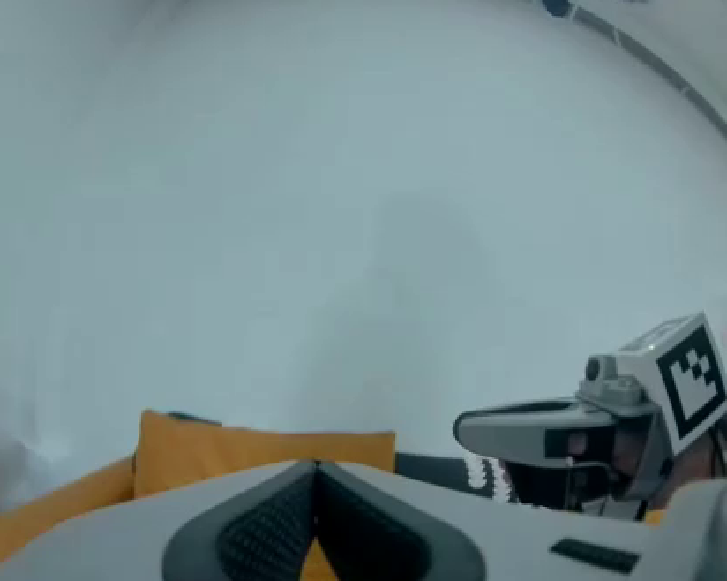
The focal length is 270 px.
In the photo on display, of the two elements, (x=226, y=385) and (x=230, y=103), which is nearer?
(x=226, y=385)

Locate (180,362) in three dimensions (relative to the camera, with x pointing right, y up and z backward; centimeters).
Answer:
(-45.7, -17.4, -55.2)

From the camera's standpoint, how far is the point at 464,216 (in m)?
0.673

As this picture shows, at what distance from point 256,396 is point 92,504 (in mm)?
417

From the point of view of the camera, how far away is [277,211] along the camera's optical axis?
642mm

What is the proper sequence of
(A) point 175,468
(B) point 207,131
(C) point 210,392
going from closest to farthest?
(A) point 175,468 < (C) point 210,392 < (B) point 207,131

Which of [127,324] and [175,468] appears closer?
[175,468]

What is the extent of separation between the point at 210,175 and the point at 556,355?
3.391 feet

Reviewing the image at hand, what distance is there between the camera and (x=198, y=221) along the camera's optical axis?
2.039ft

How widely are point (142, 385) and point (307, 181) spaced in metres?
0.707

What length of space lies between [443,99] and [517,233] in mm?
447

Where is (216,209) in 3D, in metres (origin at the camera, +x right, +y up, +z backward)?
(-0.377, 0.227, -0.631)

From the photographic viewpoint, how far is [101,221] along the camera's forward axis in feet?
1.942

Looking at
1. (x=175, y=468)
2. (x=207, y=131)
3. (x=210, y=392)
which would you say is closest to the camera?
(x=175, y=468)

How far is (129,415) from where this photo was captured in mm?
504

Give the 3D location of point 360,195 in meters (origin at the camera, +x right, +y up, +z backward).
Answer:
(-0.002, 0.237, -0.663)

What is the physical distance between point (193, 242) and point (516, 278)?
82.8cm

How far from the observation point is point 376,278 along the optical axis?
627 millimetres

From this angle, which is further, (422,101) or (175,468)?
(422,101)

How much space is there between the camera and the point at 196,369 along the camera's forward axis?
55.3 cm

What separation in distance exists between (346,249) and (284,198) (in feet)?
0.682

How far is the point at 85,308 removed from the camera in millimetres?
541

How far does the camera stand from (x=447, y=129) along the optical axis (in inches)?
28.30
